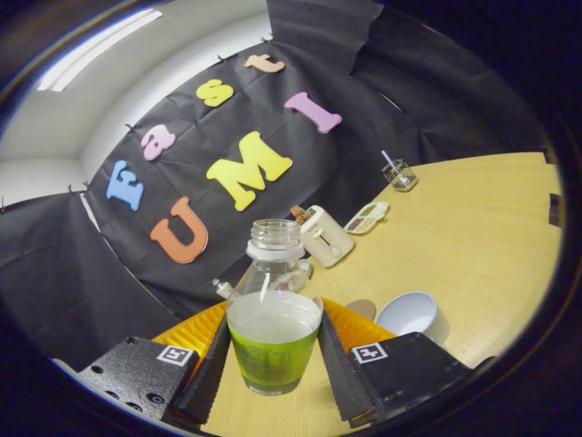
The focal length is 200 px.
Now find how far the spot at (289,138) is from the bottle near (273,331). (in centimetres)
91.3 centimetres

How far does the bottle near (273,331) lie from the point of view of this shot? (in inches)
3.7 inches

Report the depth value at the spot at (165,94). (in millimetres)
819 millimetres

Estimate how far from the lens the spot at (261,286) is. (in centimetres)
10.6 centimetres

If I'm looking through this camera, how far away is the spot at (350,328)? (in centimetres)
9.4 centimetres

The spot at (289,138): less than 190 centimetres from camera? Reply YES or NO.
YES

